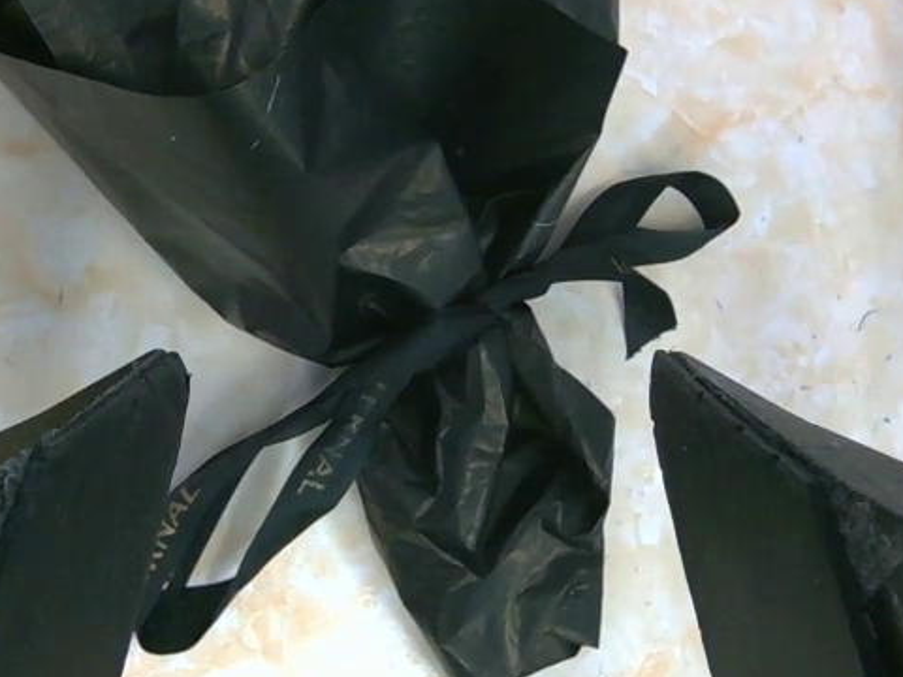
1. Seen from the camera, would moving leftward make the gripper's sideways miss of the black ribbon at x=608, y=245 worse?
Yes
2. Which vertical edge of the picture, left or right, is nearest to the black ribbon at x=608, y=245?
Right
